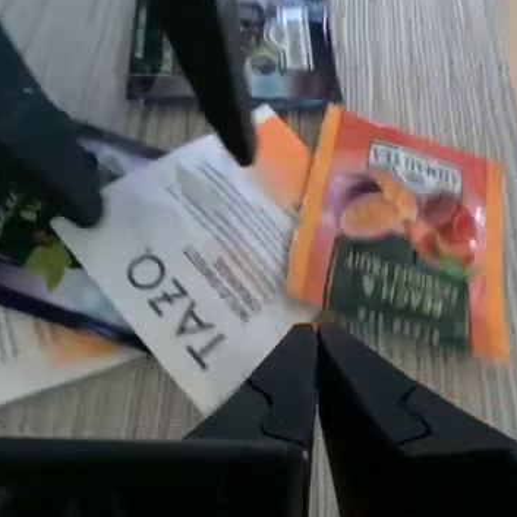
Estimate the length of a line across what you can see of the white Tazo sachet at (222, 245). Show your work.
True size: about 6.8 cm
Edges: (128, 320), (305, 179)
Size in pixels = sqrt((305 - 128)^2 + (320 - 179)^2) = 226 px
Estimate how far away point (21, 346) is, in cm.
12.4
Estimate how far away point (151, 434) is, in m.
0.120
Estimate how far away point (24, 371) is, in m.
0.122
